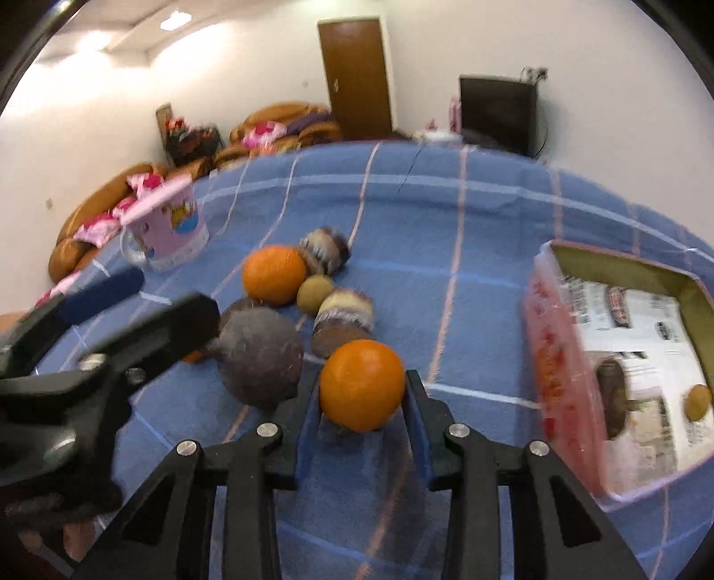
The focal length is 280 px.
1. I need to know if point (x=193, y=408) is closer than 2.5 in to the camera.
No.
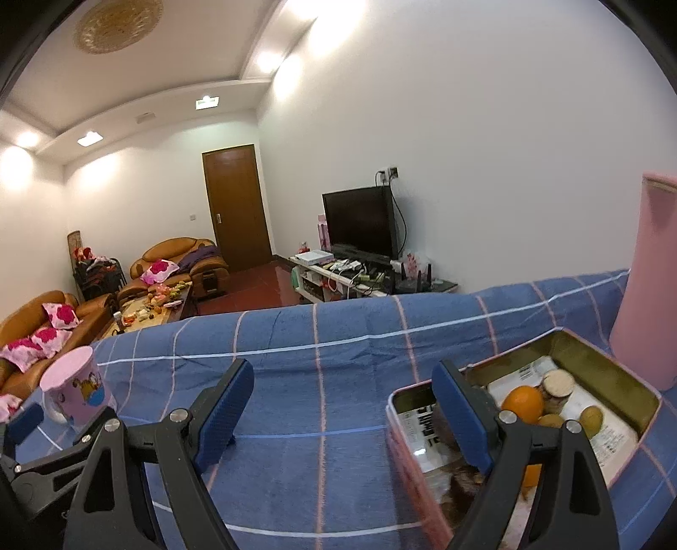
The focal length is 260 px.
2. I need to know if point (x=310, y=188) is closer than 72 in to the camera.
No.
